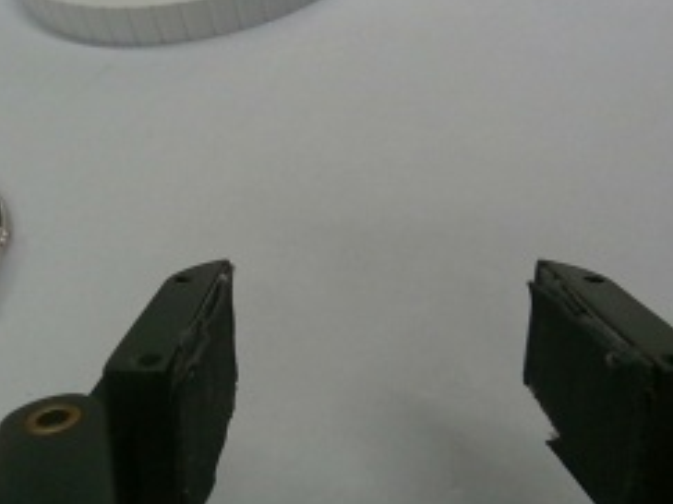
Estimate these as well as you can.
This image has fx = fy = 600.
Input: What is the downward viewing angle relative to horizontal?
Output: 51°
